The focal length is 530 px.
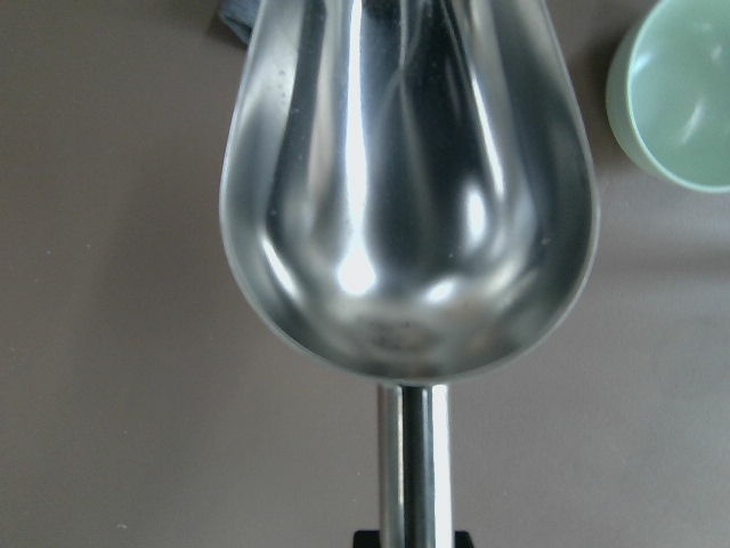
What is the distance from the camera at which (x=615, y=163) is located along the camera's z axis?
38.2 cm

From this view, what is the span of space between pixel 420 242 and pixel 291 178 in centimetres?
4.2

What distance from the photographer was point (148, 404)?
1.139 ft

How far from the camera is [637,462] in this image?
16.89 inches

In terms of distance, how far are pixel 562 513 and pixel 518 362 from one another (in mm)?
137

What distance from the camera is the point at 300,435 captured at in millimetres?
371

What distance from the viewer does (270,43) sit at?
0.166 meters

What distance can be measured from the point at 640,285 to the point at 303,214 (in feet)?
1.125

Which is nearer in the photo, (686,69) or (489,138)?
(489,138)

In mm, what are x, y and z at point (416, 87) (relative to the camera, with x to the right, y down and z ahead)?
(16, -57, 163)

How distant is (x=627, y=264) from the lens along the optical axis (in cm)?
39.7

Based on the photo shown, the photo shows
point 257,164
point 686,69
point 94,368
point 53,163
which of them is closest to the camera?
point 257,164

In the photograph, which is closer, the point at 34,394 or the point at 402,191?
the point at 402,191

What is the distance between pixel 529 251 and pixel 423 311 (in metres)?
0.040

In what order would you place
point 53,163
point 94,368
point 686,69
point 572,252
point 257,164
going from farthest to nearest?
point 686,69 > point 94,368 > point 53,163 > point 572,252 > point 257,164

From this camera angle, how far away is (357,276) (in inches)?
5.94

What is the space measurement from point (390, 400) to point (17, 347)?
0.311m

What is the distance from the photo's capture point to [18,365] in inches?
12.93

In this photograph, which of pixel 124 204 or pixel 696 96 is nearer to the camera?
pixel 124 204

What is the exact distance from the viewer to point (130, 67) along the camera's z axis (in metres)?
0.312

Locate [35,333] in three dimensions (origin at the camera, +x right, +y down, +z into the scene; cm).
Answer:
(-20.5, 3.8, 32.7)

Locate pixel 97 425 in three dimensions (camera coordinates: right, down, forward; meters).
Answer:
(-0.175, 0.100, 0.343)

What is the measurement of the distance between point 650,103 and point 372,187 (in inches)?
12.14
